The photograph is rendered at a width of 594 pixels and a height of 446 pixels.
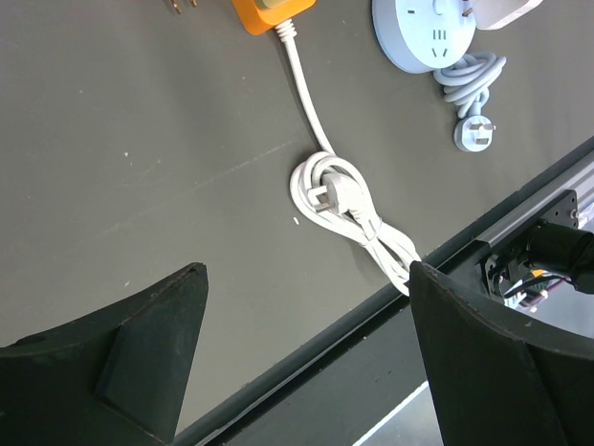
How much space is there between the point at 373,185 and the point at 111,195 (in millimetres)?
225

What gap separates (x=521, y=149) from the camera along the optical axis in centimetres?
45.4

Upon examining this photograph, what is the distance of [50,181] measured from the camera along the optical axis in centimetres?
23.7

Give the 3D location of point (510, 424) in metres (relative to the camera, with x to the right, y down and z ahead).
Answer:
(0.043, 0.040, 0.073)

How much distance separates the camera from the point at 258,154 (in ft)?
0.975

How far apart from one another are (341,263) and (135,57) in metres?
0.239

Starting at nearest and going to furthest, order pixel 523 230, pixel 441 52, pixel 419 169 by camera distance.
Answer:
1. pixel 441 52
2. pixel 419 169
3. pixel 523 230

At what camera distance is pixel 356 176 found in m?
0.314

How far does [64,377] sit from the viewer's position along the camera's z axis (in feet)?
0.209

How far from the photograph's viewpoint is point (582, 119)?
1.647 feet

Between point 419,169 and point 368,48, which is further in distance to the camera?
point 419,169

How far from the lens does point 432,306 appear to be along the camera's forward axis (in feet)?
0.387

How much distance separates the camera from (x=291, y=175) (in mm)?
314

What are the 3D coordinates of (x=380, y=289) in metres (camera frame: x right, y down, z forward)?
(0.090, 0.071, 0.399)

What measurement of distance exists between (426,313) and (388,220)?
0.260 metres

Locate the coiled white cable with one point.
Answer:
(348, 209)

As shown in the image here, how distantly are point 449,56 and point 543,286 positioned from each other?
395 millimetres

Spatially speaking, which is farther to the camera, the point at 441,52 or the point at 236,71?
the point at 441,52
